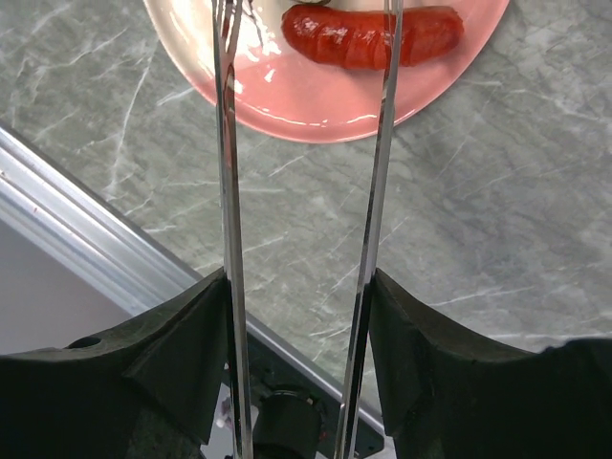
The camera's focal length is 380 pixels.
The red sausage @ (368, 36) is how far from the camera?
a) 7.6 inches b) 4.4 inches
a
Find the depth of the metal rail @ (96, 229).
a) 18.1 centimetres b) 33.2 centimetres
b
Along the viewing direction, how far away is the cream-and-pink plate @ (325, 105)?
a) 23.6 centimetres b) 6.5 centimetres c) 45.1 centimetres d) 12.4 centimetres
a
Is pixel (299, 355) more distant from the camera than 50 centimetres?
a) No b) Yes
a
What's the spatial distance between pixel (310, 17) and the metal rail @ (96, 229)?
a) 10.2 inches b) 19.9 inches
a
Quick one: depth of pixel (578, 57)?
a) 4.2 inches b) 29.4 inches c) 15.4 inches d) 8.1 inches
d
